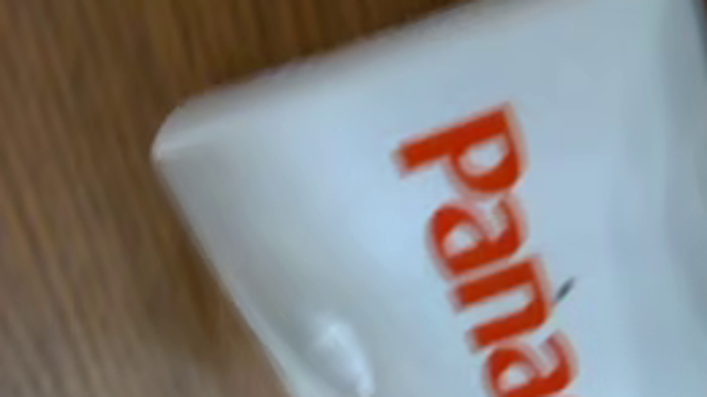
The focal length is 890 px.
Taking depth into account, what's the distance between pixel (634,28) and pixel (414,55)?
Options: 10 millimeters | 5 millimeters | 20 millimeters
20 millimeters
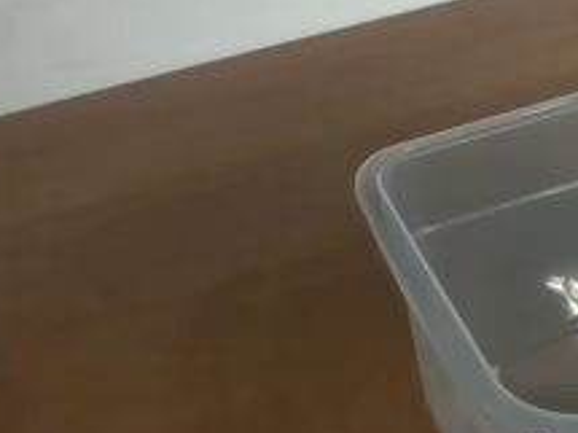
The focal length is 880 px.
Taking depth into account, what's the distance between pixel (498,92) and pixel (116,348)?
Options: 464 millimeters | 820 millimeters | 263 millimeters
263 millimeters
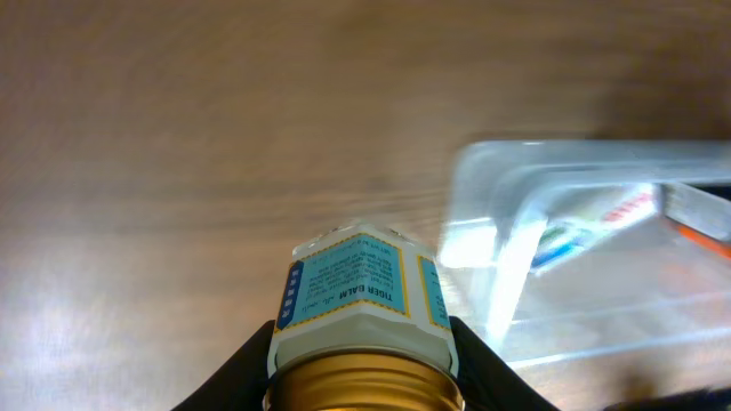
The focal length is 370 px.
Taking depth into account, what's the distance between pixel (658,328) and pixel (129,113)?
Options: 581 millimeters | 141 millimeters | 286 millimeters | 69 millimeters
581 millimeters
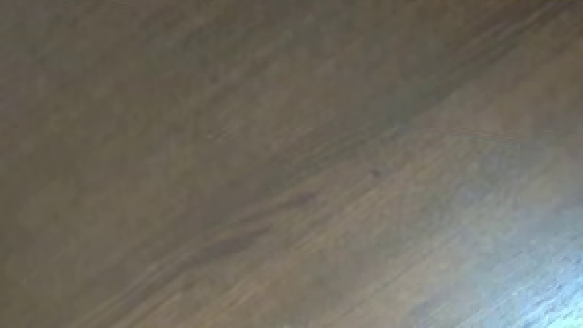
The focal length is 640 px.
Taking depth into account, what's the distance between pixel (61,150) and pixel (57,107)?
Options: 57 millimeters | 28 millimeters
28 millimeters
